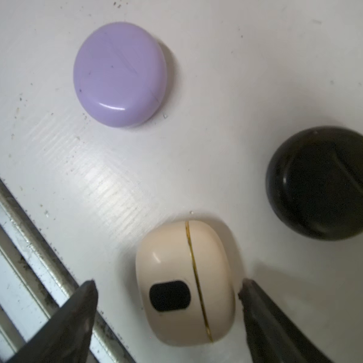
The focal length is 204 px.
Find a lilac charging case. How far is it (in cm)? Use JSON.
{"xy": [121, 73], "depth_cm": 9.8}
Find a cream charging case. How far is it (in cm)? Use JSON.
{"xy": [184, 283], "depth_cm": 9.3}
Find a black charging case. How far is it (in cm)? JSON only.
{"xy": [328, 182], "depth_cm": 8.8}
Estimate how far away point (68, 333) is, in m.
0.080
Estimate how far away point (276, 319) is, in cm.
6.8
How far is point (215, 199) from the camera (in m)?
0.112
